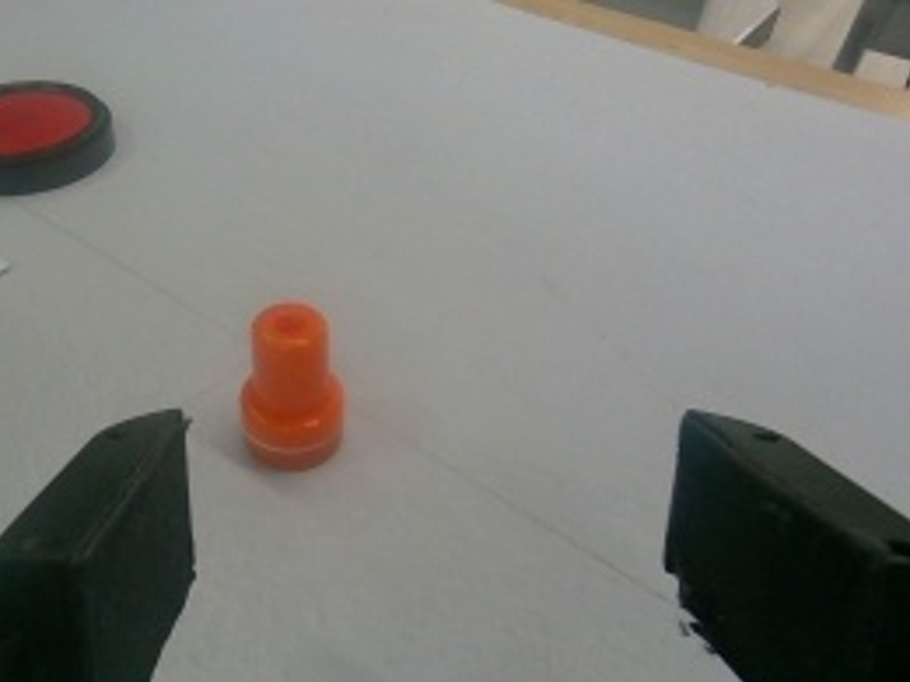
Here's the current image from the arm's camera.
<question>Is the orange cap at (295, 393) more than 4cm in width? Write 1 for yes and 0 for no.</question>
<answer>0</answer>
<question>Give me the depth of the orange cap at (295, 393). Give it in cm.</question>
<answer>The orange cap at (295, 393) sits about 17.9cm away.</answer>
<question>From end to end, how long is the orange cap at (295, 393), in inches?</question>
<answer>Looks like 1.6in.</answer>
